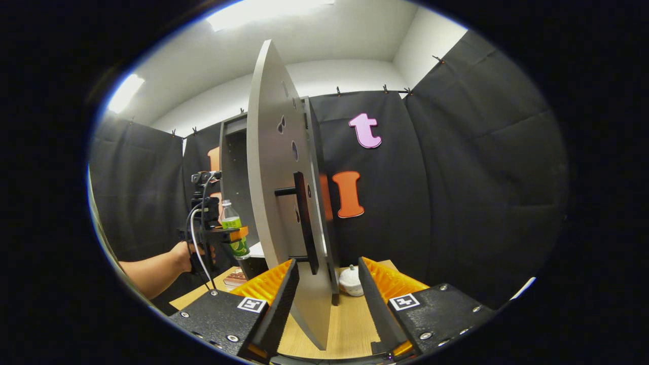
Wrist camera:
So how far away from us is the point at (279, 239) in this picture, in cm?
about 18.1 cm

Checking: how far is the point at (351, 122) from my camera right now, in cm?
about 90.9 cm

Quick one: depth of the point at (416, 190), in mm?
about 873 mm

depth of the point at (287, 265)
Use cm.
about 13.6 cm

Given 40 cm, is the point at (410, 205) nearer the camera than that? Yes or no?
no

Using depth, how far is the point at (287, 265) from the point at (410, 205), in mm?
about 918 mm

